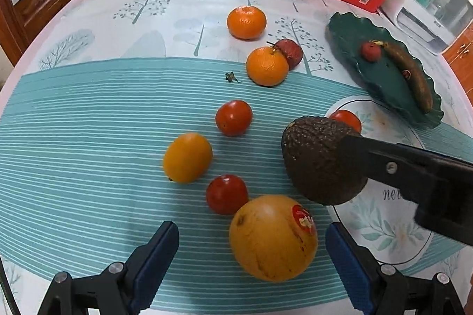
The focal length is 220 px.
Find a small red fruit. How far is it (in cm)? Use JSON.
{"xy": [234, 117], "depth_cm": 15.7}
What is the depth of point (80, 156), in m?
0.142
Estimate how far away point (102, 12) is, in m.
0.212
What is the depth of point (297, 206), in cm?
11.7
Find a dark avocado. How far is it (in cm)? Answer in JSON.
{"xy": [327, 180], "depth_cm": 12.6}
